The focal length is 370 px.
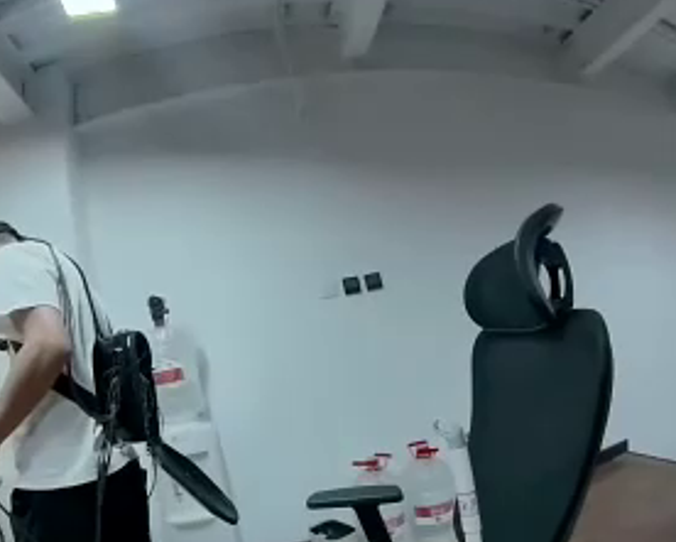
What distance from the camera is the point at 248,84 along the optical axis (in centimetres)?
203.0

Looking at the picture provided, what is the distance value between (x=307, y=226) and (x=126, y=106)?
1.20 m

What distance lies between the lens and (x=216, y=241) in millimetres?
1793

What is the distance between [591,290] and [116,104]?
289.9 centimetres

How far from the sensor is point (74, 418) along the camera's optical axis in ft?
1.97

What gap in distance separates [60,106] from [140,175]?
60.3cm

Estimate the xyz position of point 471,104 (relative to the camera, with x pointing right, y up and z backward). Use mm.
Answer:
(820, 1031, -2330)

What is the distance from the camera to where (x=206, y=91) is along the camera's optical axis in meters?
1.97

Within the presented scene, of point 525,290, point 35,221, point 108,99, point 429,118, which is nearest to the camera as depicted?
point 525,290

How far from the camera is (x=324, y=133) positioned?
81.17 inches

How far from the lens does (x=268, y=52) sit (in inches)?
82.48

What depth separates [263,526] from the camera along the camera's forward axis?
1.48m

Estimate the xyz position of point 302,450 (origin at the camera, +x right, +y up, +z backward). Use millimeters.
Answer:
(-149, -846, -1620)

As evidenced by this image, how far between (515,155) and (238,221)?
5.527 ft

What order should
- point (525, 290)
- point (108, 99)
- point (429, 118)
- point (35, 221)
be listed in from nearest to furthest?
point (525, 290)
point (35, 221)
point (108, 99)
point (429, 118)

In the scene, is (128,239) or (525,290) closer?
(525,290)

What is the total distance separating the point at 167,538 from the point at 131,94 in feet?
7.49

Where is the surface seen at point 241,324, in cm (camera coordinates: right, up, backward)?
(-45.8, -24.6, -171.9)

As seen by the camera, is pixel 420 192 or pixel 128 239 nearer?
pixel 128 239

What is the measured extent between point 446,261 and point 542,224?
1557 mm

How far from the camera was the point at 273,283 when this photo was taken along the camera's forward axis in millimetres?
1807

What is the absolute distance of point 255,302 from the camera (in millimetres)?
1763

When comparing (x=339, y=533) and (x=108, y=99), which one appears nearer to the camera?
(x=339, y=533)
